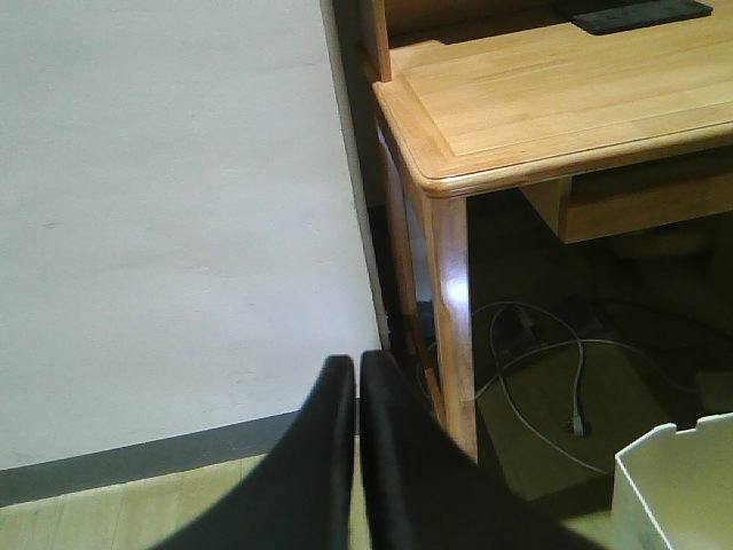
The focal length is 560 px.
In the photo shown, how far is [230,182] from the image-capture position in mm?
847

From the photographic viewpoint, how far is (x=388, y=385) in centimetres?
10.1

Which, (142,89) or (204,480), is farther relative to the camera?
(204,480)

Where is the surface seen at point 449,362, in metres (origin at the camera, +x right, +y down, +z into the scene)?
(0.123, 0.146, 0.739)

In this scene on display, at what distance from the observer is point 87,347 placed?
0.98m

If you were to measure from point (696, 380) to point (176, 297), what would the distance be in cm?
107.2

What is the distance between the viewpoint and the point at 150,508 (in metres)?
1.14

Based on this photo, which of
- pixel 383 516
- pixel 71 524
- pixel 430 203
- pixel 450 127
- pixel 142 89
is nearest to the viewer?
pixel 383 516

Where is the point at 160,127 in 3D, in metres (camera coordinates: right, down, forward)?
(-0.268, -0.170, 0.786)

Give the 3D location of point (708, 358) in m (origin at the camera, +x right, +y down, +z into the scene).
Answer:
(0.774, 0.236, 1.255)

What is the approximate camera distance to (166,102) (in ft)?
2.52

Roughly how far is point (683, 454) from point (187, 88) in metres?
0.74

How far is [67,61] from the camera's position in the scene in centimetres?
72.1

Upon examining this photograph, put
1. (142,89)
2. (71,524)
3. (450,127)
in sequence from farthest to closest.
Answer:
(71,524) > (142,89) > (450,127)

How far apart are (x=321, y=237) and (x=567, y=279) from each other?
86.9 centimetres

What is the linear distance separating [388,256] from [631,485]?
79.9 centimetres

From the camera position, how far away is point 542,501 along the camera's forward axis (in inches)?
41.67

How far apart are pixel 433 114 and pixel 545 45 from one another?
0.842ft

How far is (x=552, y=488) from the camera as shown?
107.4 cm

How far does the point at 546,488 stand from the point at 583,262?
2.267 feet

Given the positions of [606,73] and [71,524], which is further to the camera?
[71,524]

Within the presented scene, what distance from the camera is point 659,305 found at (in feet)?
4.61

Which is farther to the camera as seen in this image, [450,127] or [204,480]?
[204,480]
